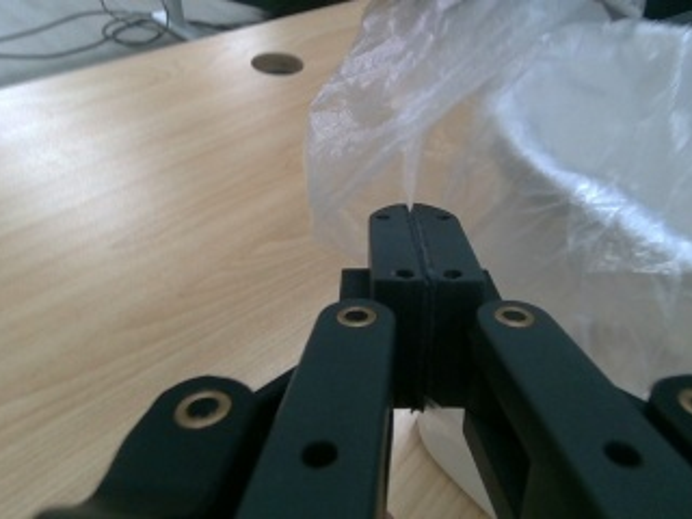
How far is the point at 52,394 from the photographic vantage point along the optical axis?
0.21m

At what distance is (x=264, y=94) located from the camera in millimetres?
409

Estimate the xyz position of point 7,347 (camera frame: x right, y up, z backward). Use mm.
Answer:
(-156, -41, -228)

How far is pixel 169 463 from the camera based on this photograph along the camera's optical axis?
2.10 inches

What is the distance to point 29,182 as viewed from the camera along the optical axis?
1.009ft

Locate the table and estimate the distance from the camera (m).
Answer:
[107,236], 0.280 m

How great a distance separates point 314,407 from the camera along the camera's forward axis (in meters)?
0.06

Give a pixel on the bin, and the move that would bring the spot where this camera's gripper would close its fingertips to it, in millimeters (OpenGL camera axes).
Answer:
(453, 448), offset (31, -82, -81)

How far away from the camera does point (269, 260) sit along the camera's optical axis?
27.6cm

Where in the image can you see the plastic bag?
(615,163)

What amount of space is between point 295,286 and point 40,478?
0.448ft

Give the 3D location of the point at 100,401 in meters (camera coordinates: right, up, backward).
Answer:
(-0.107, -0.062, -0.213)

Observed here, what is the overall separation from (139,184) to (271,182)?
0.274 ft

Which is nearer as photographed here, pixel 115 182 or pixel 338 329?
pixel 338 329

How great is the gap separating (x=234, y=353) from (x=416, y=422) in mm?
93

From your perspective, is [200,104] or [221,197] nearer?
[221,197]

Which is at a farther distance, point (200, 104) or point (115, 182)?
point (200, 104)

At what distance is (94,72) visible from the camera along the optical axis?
1.340ft

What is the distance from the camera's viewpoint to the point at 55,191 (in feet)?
0.99

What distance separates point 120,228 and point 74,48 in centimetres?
183.3
